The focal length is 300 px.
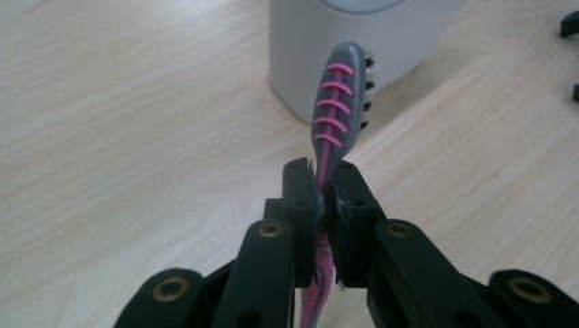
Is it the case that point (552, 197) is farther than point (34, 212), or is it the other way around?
point (552, 197)

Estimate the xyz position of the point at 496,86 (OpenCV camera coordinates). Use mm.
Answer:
(194, -73, 276)

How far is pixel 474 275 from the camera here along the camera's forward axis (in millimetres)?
207

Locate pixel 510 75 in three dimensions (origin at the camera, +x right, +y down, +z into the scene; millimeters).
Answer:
(212, -85, 283)

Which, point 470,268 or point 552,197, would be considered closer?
point 470,268

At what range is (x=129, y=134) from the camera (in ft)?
0.729

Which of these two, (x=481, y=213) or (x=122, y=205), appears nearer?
(x=122, y=205)

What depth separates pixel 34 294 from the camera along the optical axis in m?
0.178

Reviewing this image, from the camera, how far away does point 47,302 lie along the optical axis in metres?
0.177

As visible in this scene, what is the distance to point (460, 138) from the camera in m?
0.249

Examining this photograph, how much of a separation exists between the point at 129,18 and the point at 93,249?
7.89 inches

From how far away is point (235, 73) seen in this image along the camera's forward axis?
0.252m

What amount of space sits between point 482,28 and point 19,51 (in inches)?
16.84

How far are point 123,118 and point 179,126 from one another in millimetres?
43

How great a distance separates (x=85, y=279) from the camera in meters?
0.184

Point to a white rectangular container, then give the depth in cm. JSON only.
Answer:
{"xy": [303, 56], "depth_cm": 17.8}

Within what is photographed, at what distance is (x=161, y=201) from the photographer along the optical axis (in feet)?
0.676

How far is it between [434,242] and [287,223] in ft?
0.593
